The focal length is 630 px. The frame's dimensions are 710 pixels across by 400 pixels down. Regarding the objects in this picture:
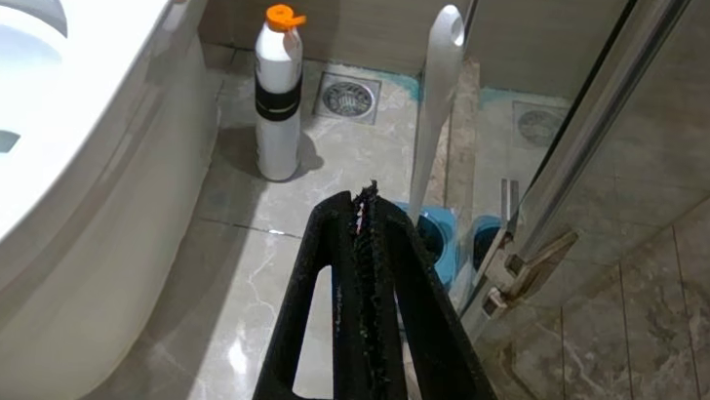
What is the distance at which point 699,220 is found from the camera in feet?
2.989

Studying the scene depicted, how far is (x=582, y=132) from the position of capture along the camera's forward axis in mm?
376

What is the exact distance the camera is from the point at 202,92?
0.847 meters

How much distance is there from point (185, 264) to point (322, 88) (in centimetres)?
37.4

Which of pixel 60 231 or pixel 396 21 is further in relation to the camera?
pixel 396 21

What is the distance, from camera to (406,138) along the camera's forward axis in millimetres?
975

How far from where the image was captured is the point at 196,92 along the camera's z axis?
809 mm

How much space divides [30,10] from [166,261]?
32.9 cm

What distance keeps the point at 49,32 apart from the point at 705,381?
81.4cm

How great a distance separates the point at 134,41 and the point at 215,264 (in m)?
0.392

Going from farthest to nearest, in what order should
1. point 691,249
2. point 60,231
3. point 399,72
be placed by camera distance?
point 399,72 > point 691,249 > point 60,231

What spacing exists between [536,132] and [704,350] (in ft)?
1.571

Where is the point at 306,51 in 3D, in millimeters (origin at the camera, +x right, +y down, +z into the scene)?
(-84, -240, 1030)

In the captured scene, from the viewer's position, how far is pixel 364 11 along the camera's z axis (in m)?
0.969

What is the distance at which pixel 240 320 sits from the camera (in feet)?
2.506

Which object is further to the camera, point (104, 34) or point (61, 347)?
point (61, 347)

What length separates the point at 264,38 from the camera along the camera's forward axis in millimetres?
722

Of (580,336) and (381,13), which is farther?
(381,13)

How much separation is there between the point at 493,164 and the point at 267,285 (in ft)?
1.162

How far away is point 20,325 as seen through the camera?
507mm

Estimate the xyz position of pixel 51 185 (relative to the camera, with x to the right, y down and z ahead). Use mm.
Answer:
(-198, -9, 388)

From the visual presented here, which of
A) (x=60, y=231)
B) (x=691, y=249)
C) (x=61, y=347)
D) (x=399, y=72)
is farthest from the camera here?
(x=399, y=72)

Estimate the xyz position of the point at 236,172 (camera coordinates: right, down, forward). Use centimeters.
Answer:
(-17.6, -4.0, 89.9)
